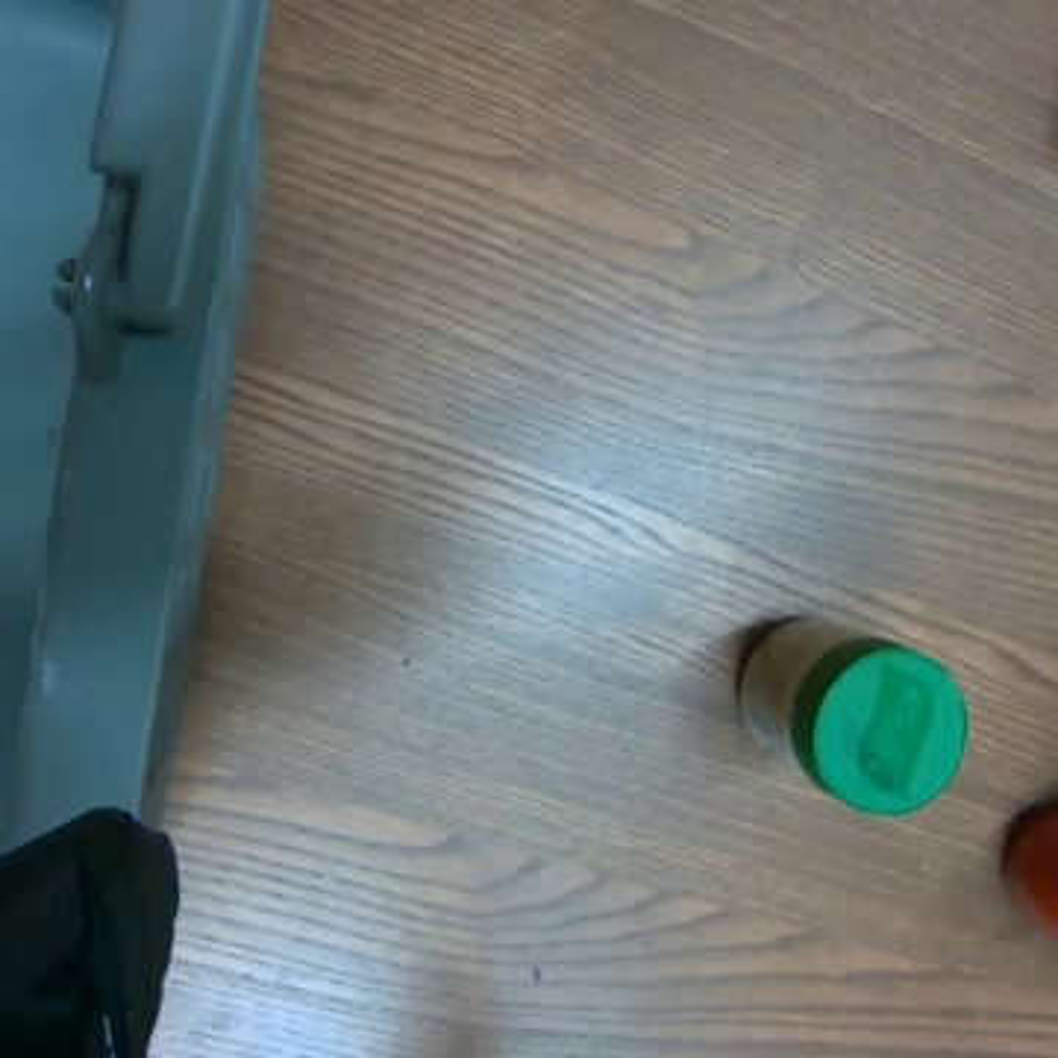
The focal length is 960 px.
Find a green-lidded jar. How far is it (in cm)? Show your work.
Location: (850, 700)
Edges: (746, 659), (959, 766)
Apparent size = sqrt((959 - 746)**2 + (766 - 659)**2) = 238 px
Physical size ~ 9.8 cm
Distance = focal length * physical size / apparent size = 960 * 9.8 / 238 = 39.5 cm
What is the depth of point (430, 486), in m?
0.406
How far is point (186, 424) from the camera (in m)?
0.132
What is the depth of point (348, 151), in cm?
39.3
